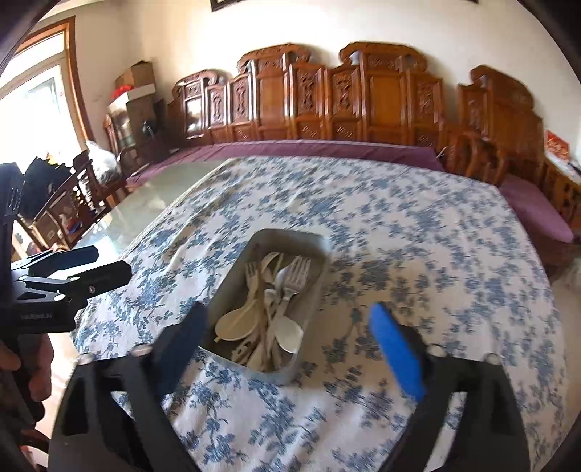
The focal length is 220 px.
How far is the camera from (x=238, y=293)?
31.8 cm

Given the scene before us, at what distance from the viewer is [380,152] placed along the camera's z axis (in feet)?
3.29

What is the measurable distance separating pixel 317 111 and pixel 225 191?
952 mm

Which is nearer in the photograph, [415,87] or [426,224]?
[426,224]

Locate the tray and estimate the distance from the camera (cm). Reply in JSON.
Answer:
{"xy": [291, 234], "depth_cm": 35.0}

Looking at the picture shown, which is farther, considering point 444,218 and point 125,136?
point 125,136

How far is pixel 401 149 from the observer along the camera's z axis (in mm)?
1021

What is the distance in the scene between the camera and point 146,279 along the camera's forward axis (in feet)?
1.24

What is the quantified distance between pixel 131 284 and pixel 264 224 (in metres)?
0.31

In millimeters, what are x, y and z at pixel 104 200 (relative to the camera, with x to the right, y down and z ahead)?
(-1226, -295, 1084)

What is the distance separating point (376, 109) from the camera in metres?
1.04

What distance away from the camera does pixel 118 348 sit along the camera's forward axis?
10.33 inches

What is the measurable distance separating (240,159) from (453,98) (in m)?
1.26

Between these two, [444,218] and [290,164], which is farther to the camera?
[290,164]

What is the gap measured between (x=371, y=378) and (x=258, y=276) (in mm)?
211

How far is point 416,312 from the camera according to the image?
266mm

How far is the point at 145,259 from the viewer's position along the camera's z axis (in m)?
0.42

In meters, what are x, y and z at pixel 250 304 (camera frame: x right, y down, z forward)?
(-0.053, 0.080, 0.295)
